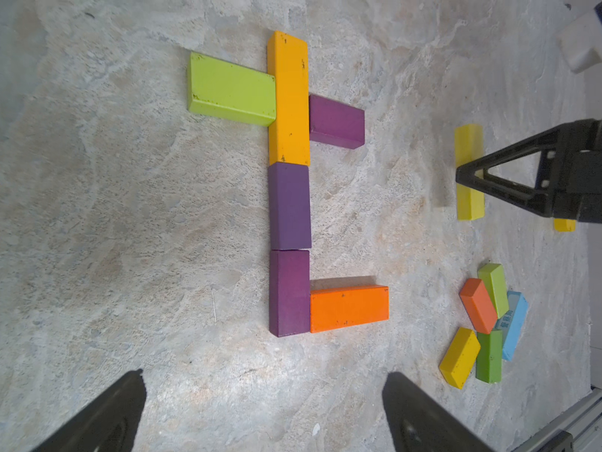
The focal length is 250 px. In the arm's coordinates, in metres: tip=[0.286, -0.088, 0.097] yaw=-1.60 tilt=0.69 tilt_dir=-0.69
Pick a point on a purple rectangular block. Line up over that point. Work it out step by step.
Purple rectangular block: at (289, 201)
Where the gripper would land: (209, 324)
Error right in the picture ≈ 0.054 m
Error up in the picture ≈ 0.080 m
Picture right, in the arm's axes = (cos(yaw), sin(yaw)) = (cos(-1.60), sin(-1.60)) = (-0.029, -1.000)
Picture up, in the arm's axes = (-sin(yaw), cos(yaw)) = (1.000, -0.029)
Move = error right × picture right + error up × picture up = 0.054 × (-0.029, -1.000) + 0.080 × (1.000, -0.029) = (0.078, -0.056) m
New position = tip + move = (0.286, -0.088) + (0.078, -0.056) = (0.364, -0.144) m
Length of the move = √(0.078² + (-0.056)²) = 0.096 m
Already lined up (within 0.02 m)? 0.096 ≥ 0.02, so no
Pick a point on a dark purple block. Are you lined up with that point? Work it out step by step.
Dark purple block: at (337, 121)
Where the gripper would land: (209, 324)
Error right in the picture ≈ 0.099 m
Error up in the picture ≈ 0.145 m
Picture right, in the arm's axes = (cos(yaw), sin(yaw)) = (cos(-1.60), sin(-1.60)) = (-0.029, -1.000)
Picture up, in the arm's axes = (-sin(yaw), cos(yaw)) = (1.000, -0.029)
Move = error right × picture right + error up × picture up = 0.099 × (-0.029, -1.000) + 0.145 × (1.000, -0.029) = (0.142, -0.103) m
New position = tip + move = (0.286, -0.088) + (0.142, -0.103) = (0.428, -0.191) m
Length of the move = √(0.142² + (-0.103)²) = 0.175 m
Lined up (within 0.02 m)? 0.175 ≥ 0.02, so no
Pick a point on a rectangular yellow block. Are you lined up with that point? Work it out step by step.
Rectangular yellow block: at (287, 51)
Where the gripper would land: (209, 324)
Error right in the picture ≈ 0.051 m
Error up in the picture ≈ 0.185 m
Picture right, in the arm's axes = (cos(yaw), sin(yaw)) = (cos(-1.60), sin(-1.60)) = (-0.029, -1.000)
Picture up, in the arm's axes = (-sin(yaw), cos(yaw)) = (1.000, -0.029)
Move = error right × picture right + error up × picture up = 0.051 × (-0.029, -1.000) + 0.185 × (1.000, -0.029) = (0.184, -0.056) m
New position = tip + move = (0.286, -0.088) + (0.184, -0.056) = (0.470, -0.144) m
Length of the move = √(0.184² + (-0.056)²) = 0.192 m
Lined up (within 0.02 m)? 0.192 ≥ 0.02, so no
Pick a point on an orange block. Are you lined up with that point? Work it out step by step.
Orange block: at (344, 306)
Where the gripper would land: (209, 324)
Error right in the picture ≈ 0.107 m
Error up in the picture ≈ 0.003 m
Picture right, in the arm's axes = (cos(yaw), sin(yaw)) = (cos(-1.60), sin(-1.60)) = (-0.029, -1.000)
Picture up, in the arm's axes = (-sin(yaw), cos(yaw)) = (1.000, -0.029)
Move = error right × picture right + error up × picture up = 0.107 × (-0.029, -1.000) + 0.003 × (1.000, -0.029) = (0.000, -0.107) m
New position = tip + move = (0.286, -0.088) + (0.000, -0.107) = (0.286, -0.195) m
Length of the move = √(0.000² + (-0.107)²) = 0.107 m
Lined up (within 0.02 m)? 0.107 ≥ 0.02, so no
